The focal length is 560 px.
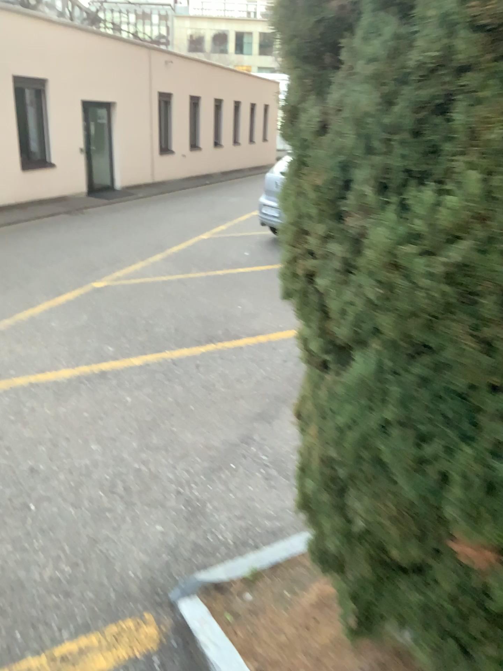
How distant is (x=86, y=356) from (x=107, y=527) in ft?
6.51

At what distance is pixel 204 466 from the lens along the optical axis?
2.72 m

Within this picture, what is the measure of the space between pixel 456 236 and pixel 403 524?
593mm

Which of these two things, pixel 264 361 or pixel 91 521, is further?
pixel 264 361

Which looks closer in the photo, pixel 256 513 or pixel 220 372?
pixel 256 513

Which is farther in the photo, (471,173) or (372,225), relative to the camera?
(372,225)

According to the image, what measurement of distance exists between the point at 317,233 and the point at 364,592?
882 millimetres

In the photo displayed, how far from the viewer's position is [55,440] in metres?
2.96

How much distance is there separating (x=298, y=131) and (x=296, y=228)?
0.21m

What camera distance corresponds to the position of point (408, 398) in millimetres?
1062

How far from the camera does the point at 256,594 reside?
183 cm

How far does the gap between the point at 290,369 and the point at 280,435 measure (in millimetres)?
958

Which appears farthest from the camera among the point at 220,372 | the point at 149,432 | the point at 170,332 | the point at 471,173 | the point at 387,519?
the point at 170,332

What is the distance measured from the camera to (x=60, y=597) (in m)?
1.92

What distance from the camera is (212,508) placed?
2.41 meters

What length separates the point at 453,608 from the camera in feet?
3.97

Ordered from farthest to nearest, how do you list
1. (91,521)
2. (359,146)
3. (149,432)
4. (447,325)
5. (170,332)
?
1. (170,332)
2. (149,432)
3. (91,521)
4. (359,146)
5. (447,325)

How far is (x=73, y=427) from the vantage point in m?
3.10

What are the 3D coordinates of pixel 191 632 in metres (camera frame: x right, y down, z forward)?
(-0.18, 0.92, 1.70)

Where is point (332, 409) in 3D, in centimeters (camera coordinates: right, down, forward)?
(18, 18, 123)

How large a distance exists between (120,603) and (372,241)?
5.20ft

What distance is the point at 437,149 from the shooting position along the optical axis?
0.88 metres

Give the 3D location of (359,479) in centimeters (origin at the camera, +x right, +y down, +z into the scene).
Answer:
(23, 33, 121)
